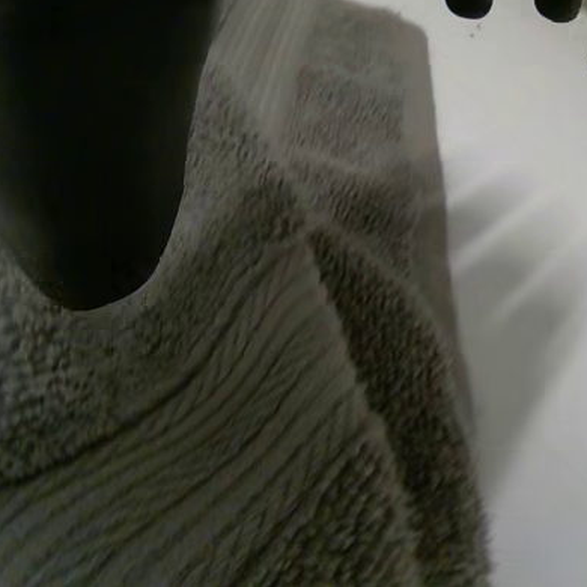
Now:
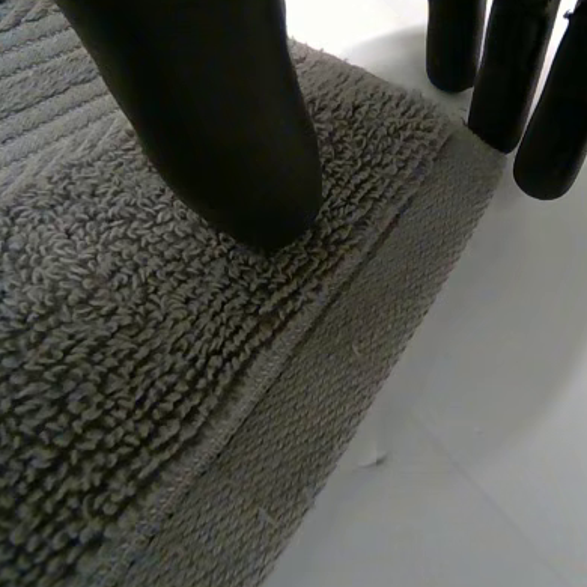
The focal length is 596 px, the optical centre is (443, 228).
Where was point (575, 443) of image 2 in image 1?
[574, 406]
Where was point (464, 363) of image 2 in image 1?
[508, 364]
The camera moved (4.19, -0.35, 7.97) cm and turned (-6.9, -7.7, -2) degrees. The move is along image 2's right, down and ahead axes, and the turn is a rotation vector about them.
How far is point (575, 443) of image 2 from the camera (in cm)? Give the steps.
In image 1: (574, 406)
Lens distortion: small
Corrected for the turn = (574, 406) rotated by (6.9, 7.7, 2) degrees = (651, 341)
Parallax in y = 341 − 443 = -102 px
Pixels from centre = 341 − 228 = 113 px
Depth = (focal length × move down − pixels from centre × move ahead) / parallax = (596 × (-0.35) − 113 × 7.97) / (-102) = (-208.6 − 900.61) / (-102) = -1109.21 / (-102) = 10.9 cm
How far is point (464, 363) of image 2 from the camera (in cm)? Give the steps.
In image 1: (508, 364)
Lens distortion: small
Corrected for the turn = (508, 364) rotated by (6.9, 7.7, 2) degrees = (585, 296)
Parallax in x = 585 − 464 = 121 px
Pixels from centre = 585 − 443 = 142 px
Depth = (focal length × move right − pixels from centre × move ahead) / parallax = (596 × 4.19 − 142 × 7.97) / 121 = (2497.24 − 1131.74) / 121 = 1365.5 / 121 = 11.3 cm
